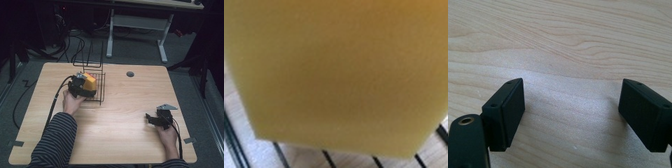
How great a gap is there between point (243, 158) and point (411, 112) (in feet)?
0.35

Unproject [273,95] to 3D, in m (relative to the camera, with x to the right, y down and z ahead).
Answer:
(-0.019, 0.003, 0.100)

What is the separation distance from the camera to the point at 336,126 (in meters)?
0.12

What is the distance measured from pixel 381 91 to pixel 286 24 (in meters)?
0.03

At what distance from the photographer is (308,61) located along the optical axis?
0.08 metres

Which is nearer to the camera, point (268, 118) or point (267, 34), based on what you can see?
point (267, 34)

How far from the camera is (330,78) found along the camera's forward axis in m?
0.09

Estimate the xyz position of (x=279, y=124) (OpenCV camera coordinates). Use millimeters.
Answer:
(-21, 15, 121)

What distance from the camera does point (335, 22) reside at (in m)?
0.07

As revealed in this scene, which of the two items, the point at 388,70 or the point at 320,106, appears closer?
the point at 388,70

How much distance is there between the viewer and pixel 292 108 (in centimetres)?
10.7

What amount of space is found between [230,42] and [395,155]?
0.275 feet

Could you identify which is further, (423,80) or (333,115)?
(333,115)

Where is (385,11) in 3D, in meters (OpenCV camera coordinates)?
(0.010, -0.014, 0.063)

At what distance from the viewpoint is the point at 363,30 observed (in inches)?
2.72

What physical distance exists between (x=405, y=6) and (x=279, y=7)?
0.03m

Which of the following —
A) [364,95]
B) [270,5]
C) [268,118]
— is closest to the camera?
[270,5]

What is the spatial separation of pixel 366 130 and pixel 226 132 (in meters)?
0.10

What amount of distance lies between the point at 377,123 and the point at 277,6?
0.187 feet

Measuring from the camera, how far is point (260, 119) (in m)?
0.12

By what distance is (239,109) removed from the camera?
186 millimetres

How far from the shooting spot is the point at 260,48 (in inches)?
3.14

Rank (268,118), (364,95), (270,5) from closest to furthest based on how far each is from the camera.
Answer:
(270,5)
(364,95)
(268,118)
